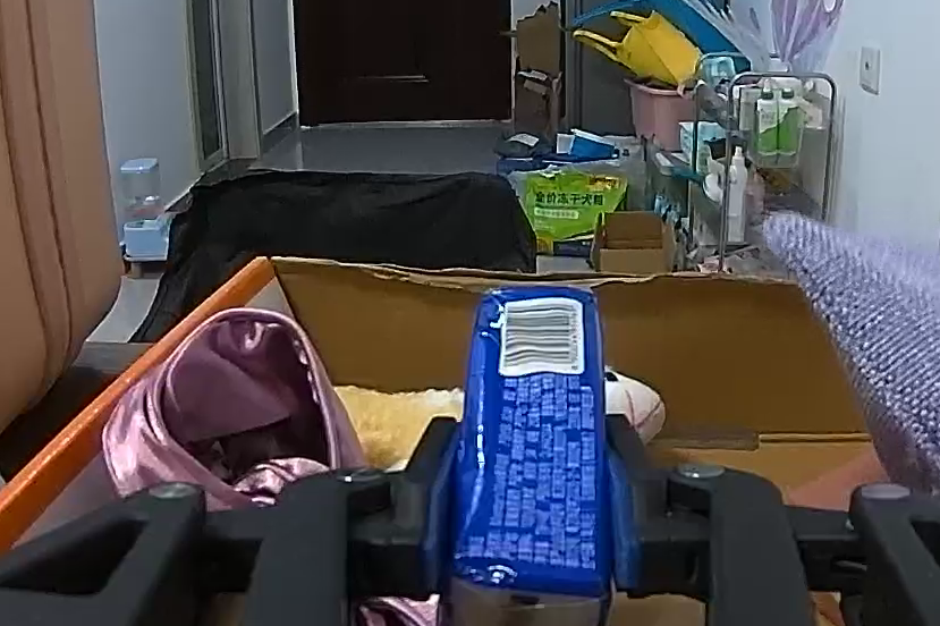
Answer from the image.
**Question:** To grasp the blue packet at x=532, y=487, what opening width is needed?
(a) 5.2 centimeters
(b) 2.3 centimeters
(c) 3.5 centimeters
**Answer:** b

**Question:** Give me the depth of the cardboard box at x=633, y=245.
(a) 381.1 centimeters
(b) 205.9 centimeters
(c) 111.3 centimeters
**Answer:** b

**Question:** Find the real distance, not the image one, between the cardboard box at x=633, y=245 and the blue packet at x=532, y=487.
(a) 195.2 centimeters
(b) 94.1 centimeters
(c) 405.1 centimeters
(d) 45.3 centimeters
**Answer:** a

**Question:** Can you tell how far the blue packet at x=532, y=487 is from the camera?
(a) 17.7 centimeters
(b) 12.3 centimeters
**Answer:** b

**Question:** What's the z-distance of the pink satin pouch from the camera?
(a) 27.6 centimeters
(b) 18.6 centimeters
**Answer:** b

